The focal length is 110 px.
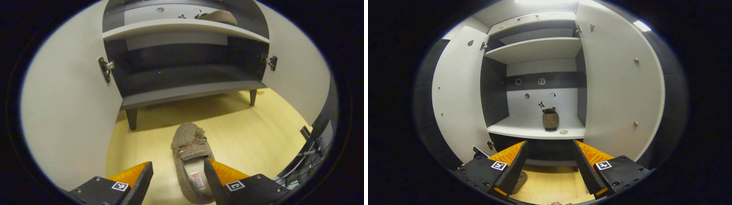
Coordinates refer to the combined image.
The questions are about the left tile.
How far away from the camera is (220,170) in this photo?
8.9cm

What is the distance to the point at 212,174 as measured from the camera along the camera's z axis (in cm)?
9.0

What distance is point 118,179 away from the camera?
0.058m

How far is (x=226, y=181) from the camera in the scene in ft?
0.205

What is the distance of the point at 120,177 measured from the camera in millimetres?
62
